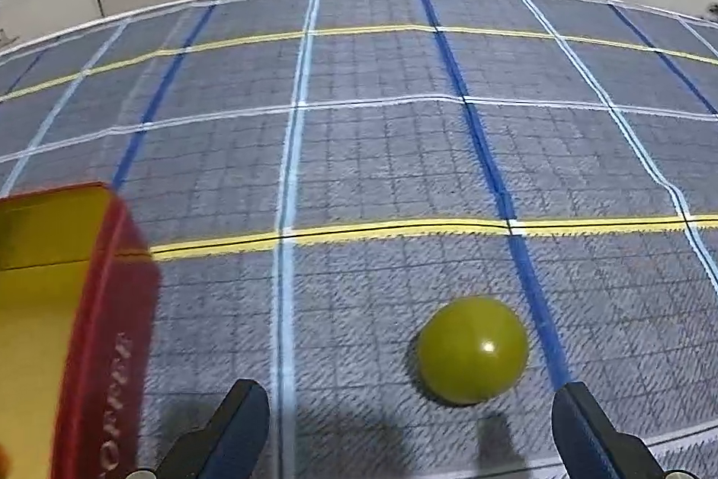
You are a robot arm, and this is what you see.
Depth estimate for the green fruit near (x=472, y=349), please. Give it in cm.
It's about 14.1 centimetres away.
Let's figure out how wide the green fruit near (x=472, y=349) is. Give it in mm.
It measures about 37 millimetres.
